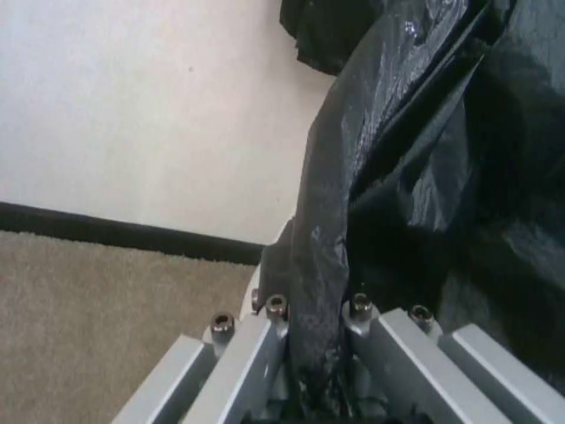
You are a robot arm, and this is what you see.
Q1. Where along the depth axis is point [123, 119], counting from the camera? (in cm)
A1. Depth: 43.6 centimeters.

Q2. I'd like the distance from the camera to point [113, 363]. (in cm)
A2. 48.1 centimeters.

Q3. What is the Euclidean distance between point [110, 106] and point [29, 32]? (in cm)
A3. I'd say 10.3 centimeters.

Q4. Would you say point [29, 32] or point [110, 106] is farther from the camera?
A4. Point [110, 106] sits farther back.

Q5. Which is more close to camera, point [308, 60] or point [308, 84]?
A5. The nearer one is point [308, 60].

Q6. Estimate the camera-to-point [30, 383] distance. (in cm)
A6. Around 42.9 centimeters.

